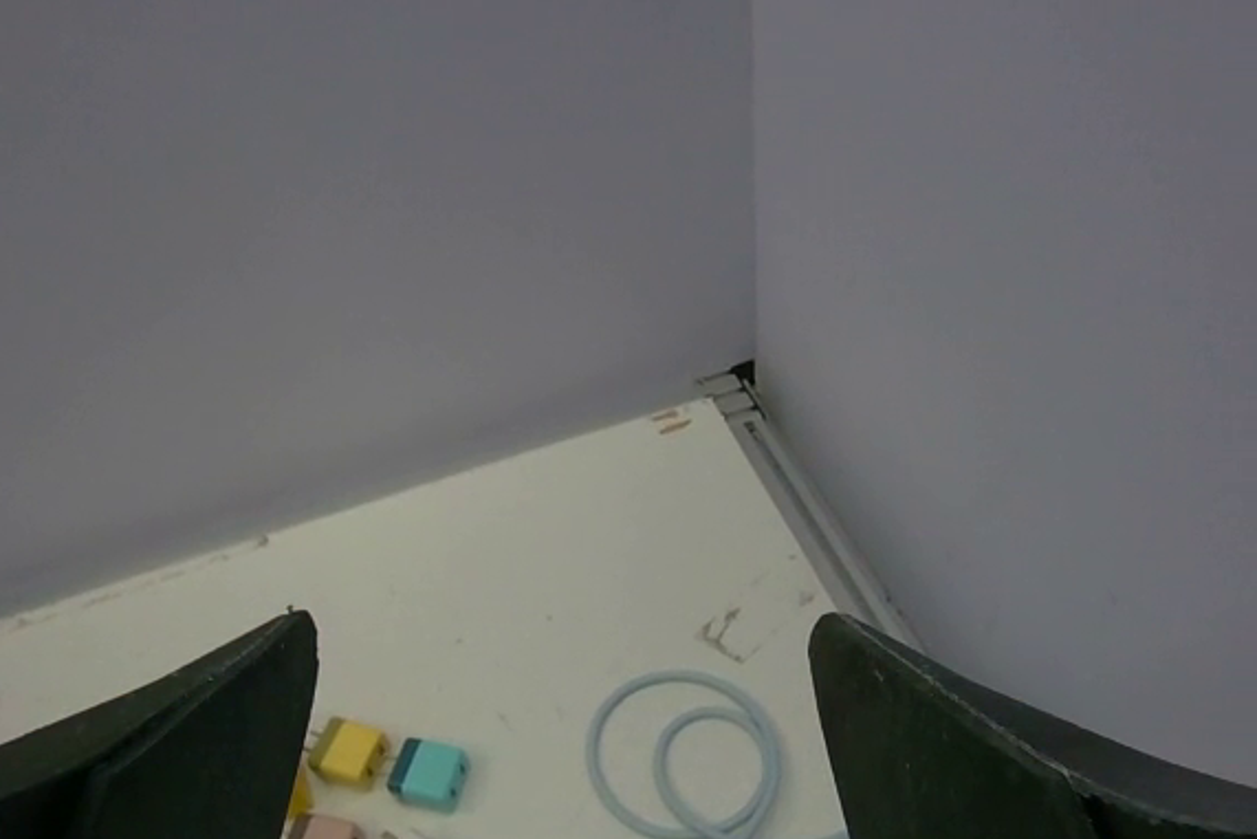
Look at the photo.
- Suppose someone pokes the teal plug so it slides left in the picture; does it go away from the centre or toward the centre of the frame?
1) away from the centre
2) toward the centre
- 1
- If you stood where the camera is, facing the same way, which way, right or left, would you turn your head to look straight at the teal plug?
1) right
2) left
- 2
